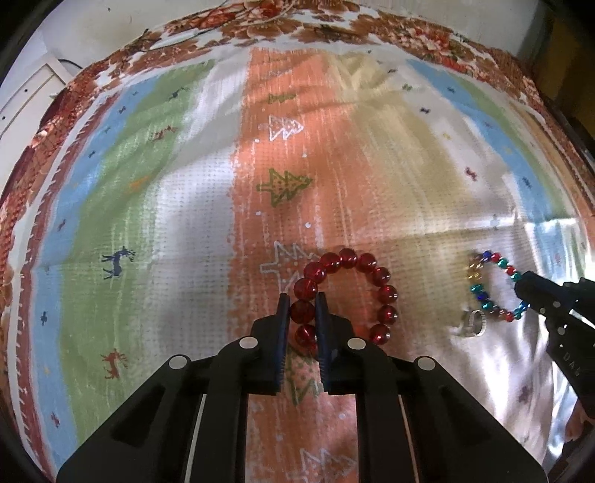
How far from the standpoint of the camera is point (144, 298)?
131 mm

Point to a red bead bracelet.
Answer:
(376,275)

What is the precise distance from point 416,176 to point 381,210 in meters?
0.06

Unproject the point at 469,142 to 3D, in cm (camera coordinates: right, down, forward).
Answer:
(20.9, -12.8, 20.6)

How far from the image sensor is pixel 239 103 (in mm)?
224

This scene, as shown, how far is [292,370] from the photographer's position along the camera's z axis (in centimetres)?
11.9

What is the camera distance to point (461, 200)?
6.60 inches

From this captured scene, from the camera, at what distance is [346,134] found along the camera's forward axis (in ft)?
0.66

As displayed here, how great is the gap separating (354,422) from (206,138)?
0.27 meters

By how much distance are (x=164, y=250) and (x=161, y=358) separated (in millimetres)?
78

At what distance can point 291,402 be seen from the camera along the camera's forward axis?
0.11m

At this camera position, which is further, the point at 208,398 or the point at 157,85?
the point at 157,85

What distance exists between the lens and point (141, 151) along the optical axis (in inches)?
7.62

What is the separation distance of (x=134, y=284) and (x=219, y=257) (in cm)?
7.2

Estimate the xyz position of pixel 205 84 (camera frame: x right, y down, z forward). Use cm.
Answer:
(-13.6, -22.8, 24.3)

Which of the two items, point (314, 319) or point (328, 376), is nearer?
point (328, 376)

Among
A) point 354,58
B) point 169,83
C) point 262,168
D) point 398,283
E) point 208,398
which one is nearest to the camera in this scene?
point 208,398

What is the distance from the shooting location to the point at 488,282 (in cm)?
13.8

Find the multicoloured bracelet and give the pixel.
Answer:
(480,291)
